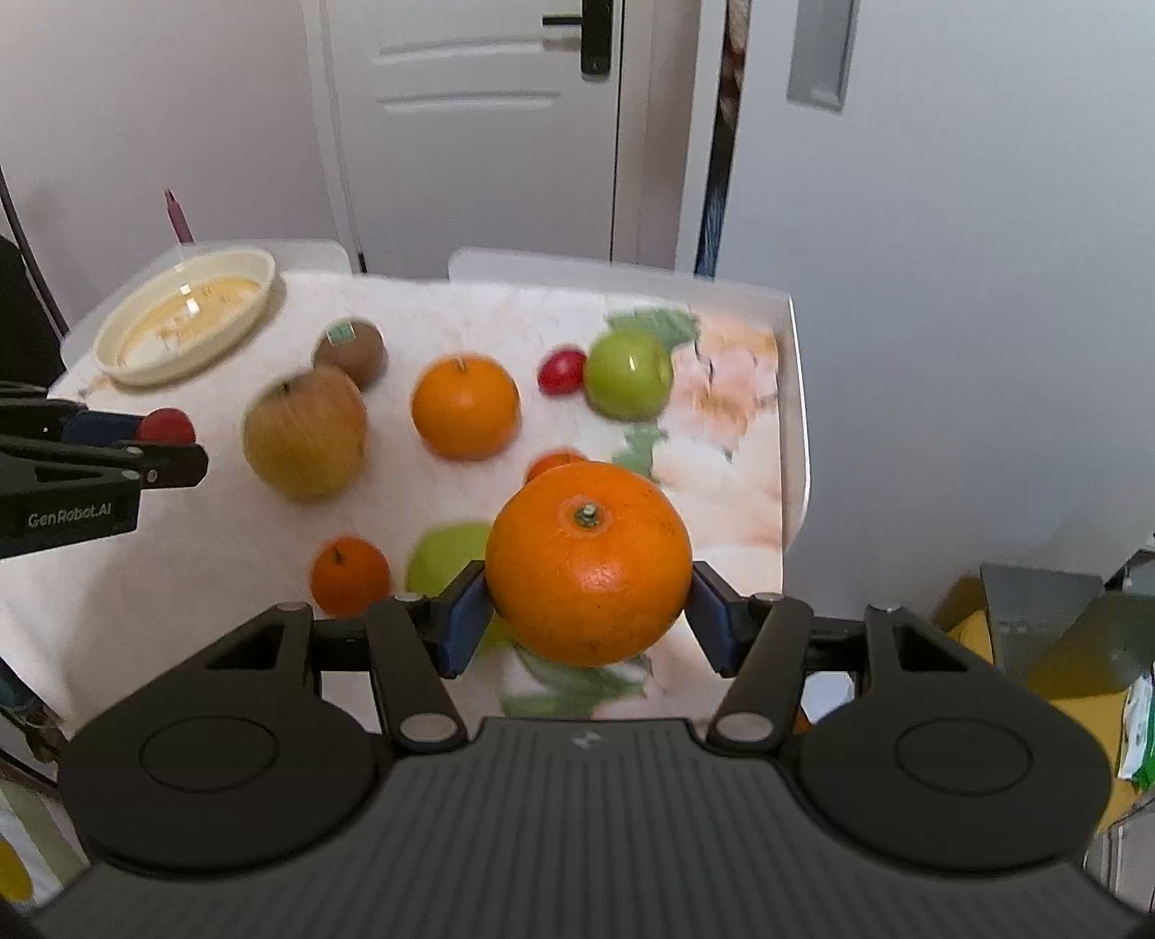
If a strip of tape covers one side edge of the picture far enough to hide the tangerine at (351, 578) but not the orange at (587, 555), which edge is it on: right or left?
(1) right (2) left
(2)
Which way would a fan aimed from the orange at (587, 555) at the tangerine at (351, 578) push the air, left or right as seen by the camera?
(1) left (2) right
(1)
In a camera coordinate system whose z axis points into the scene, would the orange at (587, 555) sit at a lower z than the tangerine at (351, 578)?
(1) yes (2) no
(1)
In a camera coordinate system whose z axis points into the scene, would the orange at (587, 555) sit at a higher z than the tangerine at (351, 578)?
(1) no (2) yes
(1)
